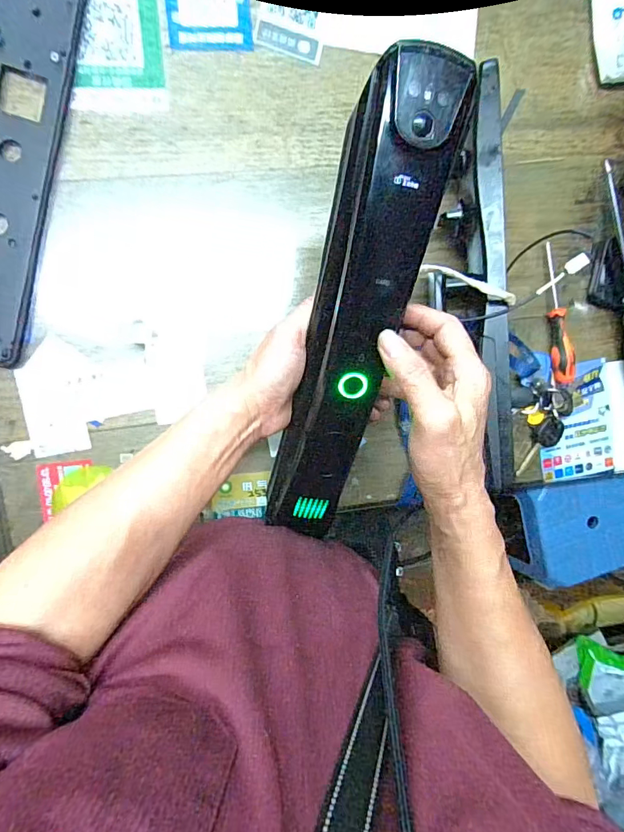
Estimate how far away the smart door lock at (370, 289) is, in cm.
33.5
